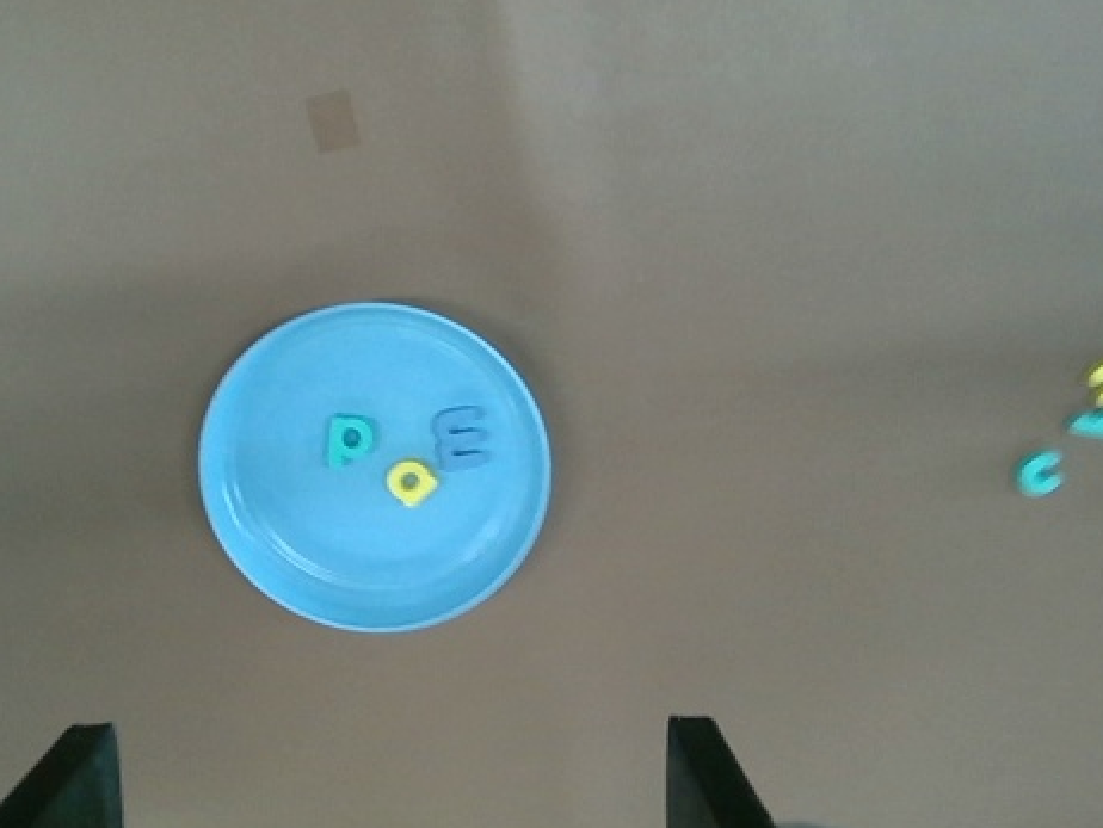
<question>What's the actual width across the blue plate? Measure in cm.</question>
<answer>19.9 cm</answer>
